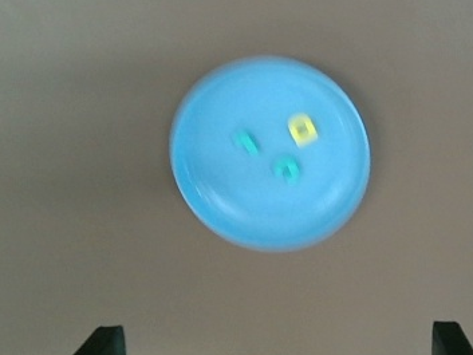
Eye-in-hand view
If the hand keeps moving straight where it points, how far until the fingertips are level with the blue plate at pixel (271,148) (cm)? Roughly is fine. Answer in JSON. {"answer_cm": 37}
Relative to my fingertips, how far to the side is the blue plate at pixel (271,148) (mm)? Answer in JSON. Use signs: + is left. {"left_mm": 35}
